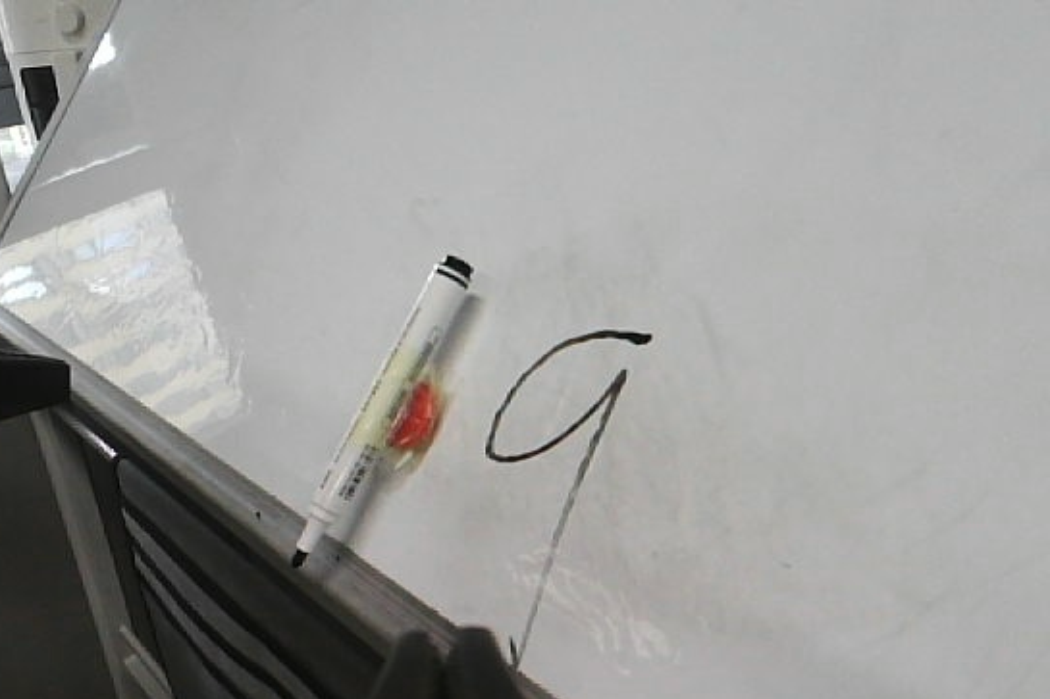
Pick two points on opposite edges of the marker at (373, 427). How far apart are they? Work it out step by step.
Real size ≈ 13.1 cm
Opposite edges: (311, 549), (460, 259)
Apparent size = sqrt((460 - 311)^2 + (549 - 259)^2) = 326 px
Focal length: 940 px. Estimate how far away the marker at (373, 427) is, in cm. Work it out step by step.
Depth = focal length * real size / apparent size = 940 * 13.1 / 326 = 37.8 cm
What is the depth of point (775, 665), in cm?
25.9
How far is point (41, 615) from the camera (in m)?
1.21
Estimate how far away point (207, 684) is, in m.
0.67
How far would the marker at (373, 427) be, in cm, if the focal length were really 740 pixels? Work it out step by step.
Depth = focal length * real size / apparent size = 740 * 13.1 / 326 = 29.7 cm
